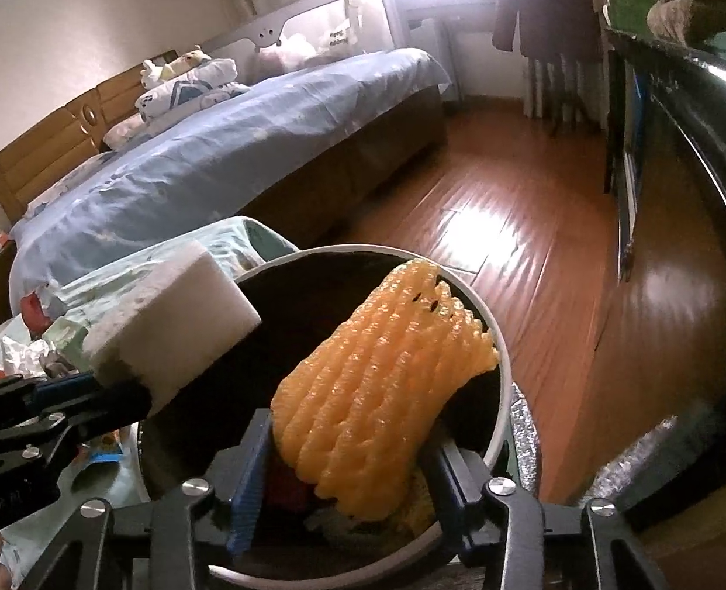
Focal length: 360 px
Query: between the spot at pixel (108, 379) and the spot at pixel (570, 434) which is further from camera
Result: the spot at pixel (570, 434)
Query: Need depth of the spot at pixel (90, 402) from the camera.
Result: 99 mm
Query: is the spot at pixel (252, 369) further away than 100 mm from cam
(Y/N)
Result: Y
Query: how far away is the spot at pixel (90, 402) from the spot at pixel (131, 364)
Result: 26 mm
